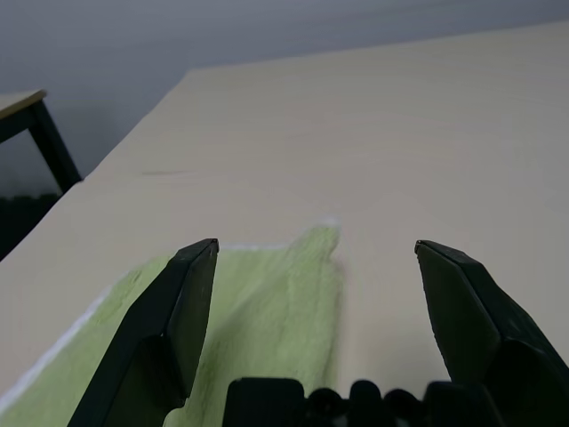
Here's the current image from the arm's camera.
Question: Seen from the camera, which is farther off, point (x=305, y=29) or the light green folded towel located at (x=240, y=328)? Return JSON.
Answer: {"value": "point (x=305, y=29)"}

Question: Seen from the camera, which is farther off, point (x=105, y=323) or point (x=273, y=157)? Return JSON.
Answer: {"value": "point (x=273, y=157)"}

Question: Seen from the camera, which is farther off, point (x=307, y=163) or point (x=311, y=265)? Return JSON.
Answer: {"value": "point (x=307, y=163)"}

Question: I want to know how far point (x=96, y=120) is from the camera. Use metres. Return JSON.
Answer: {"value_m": 1.302}

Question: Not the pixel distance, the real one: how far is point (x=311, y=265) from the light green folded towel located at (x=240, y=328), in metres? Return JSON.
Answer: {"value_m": 0.046}

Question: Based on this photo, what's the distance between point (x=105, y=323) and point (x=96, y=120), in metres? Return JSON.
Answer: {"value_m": 1.356}

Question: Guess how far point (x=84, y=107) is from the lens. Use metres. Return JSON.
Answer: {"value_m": 1.277}

